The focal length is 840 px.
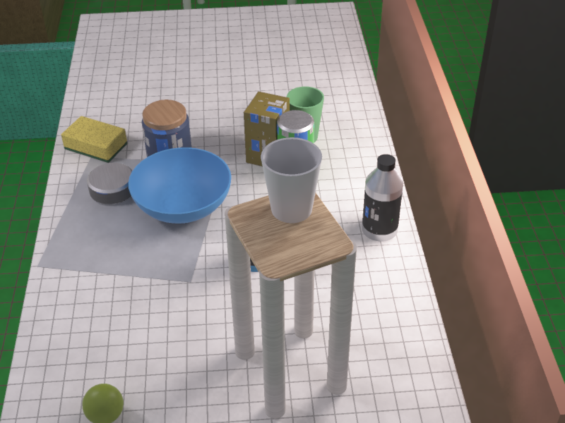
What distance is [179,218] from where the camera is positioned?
1428 millimetres

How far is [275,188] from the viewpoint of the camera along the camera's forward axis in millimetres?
1026

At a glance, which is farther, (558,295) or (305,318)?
(558,295)

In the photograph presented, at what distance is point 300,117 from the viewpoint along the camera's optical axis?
1.51 m

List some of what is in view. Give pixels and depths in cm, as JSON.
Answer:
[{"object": "cup", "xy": [292, 188], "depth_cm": 101.7}, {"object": "can", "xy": [109, 183], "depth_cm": 151.4}]

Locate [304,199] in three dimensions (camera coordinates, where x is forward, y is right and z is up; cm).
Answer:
(103.8, 2.6, 1.5)

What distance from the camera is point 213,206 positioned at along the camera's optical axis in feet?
4.73

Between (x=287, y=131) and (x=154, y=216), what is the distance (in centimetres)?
27.6

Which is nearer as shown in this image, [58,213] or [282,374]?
[282,374]

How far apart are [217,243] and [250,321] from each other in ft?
0.87

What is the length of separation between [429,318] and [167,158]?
56.3 centimetres

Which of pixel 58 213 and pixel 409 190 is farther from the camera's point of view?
pixel 409 190

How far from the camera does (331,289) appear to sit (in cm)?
108.2

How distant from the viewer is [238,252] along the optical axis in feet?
3.65

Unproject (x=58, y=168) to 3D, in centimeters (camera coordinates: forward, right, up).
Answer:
(160.2, -42.4, 8.1)

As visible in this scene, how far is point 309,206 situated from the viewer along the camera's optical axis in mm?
1060

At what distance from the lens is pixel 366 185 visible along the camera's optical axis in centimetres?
139.3

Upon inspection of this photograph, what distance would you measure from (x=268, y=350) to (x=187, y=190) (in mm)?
529
